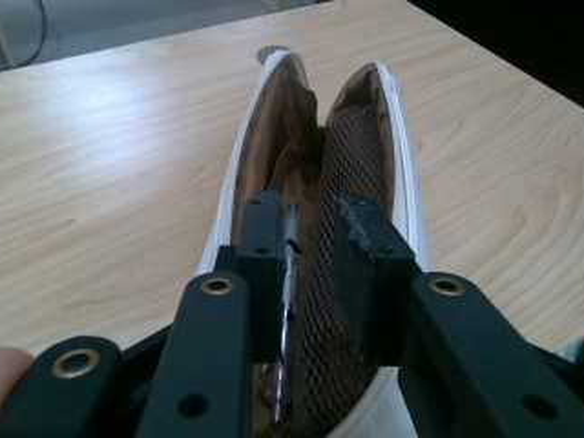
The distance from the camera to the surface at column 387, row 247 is 83 millimeters.
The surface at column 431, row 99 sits 405 millimeters from the camera.
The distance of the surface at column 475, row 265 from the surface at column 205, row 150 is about 216 millimeters.
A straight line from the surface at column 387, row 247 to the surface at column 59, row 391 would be 62 millimeters long.
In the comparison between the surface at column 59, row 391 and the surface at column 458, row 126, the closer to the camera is the surface at column 59, row 391.
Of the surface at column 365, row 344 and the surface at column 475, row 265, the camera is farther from the surface at column 475, row 265.
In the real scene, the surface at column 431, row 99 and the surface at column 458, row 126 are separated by 43 millimeters, point to point.
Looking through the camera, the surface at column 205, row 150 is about 310 millimeters away.
